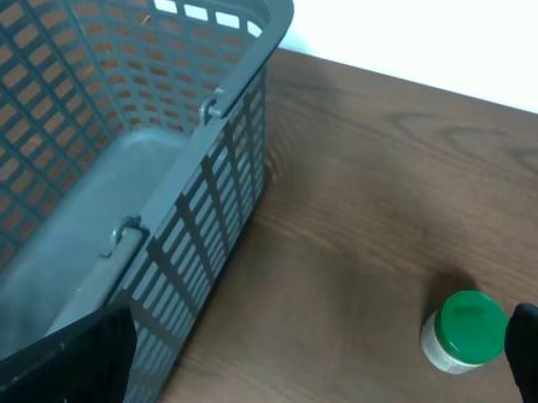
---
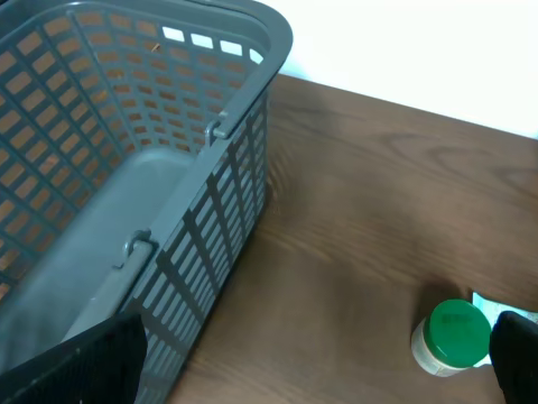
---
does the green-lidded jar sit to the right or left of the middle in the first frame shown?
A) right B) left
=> A
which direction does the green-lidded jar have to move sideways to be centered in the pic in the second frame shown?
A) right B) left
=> B
